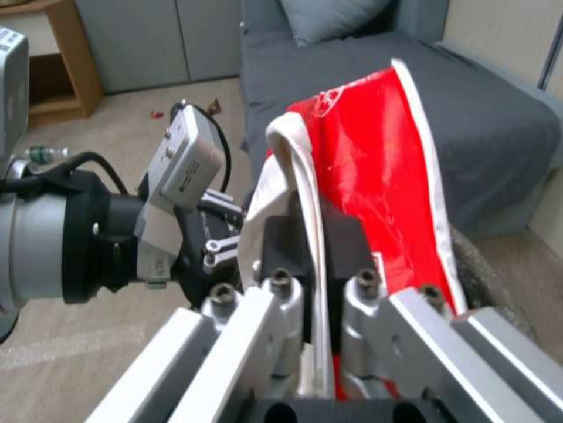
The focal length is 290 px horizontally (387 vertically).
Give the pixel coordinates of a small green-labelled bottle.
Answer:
(44, 154)

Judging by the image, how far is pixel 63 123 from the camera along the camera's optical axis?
175.4cm

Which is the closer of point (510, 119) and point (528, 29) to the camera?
point (510, 119)

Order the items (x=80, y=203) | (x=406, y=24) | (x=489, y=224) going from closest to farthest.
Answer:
(x=80, y=203) < (x=489, y=224) < (x=406, y=24)

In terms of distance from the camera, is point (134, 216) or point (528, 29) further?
point (528, 29)

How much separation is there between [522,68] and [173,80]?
74.39 inches

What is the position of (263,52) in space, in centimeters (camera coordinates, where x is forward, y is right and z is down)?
(110.6, -7.4, -46.2)

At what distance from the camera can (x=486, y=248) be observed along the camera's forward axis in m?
0.828

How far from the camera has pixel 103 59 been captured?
73.62 inches

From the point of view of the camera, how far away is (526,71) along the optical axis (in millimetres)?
805

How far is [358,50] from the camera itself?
103.5 centimetres

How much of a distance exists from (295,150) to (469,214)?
0.716 metres

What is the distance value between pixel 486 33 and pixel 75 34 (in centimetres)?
201.0

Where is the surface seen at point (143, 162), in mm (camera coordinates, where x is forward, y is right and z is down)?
(1351, -654, -177)

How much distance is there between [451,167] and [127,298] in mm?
830

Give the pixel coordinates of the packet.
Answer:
(364, 175)

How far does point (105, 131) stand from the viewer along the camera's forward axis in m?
1.636

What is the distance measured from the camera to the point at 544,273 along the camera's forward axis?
2.455ft

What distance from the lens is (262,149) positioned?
0.631 metres
